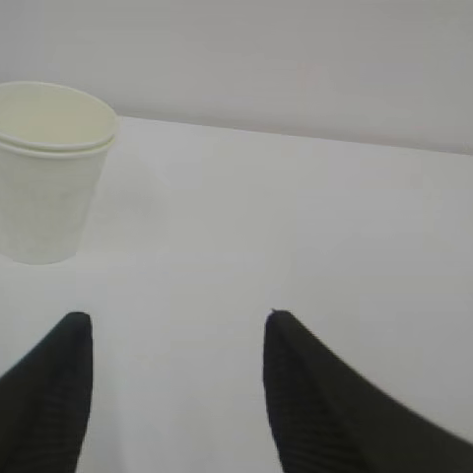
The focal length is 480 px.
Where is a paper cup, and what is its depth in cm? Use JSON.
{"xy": [42, 172], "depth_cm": 23.8}
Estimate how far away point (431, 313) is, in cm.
32.3
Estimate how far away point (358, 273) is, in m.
0.341
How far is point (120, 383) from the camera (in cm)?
22.9
